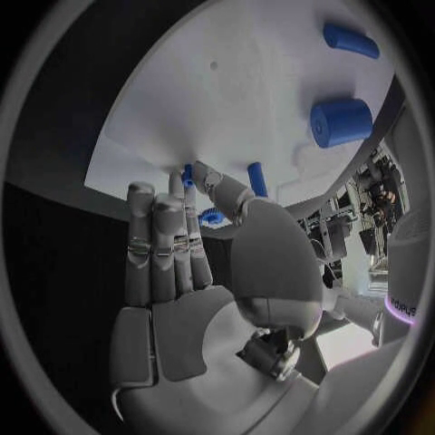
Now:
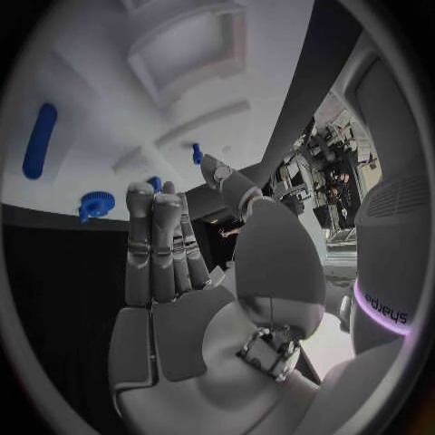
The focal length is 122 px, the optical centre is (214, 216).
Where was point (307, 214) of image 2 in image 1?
[353, 237]
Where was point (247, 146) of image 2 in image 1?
[318, 187]
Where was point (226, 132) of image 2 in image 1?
[311, 182]
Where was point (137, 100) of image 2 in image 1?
[285, 167]
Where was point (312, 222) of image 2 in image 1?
[357, 246]
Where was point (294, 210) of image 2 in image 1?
[341, 233]
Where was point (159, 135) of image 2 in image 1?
[281, 182]
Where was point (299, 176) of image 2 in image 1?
[346, 196]
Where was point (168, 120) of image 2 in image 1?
[290, 177]
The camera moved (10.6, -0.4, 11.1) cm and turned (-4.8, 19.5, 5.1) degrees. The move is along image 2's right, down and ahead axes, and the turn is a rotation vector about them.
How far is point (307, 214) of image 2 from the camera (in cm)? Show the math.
Match in image 1: (353, 237)
Lens distortion: too large to triangulate
Depth by eye ≈ 261.6 cm
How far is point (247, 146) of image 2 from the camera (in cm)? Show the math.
Match in image 1: (318, 187)
Lens distortion: too large to triangulate
Depth by eye ≈ 19.8 cm
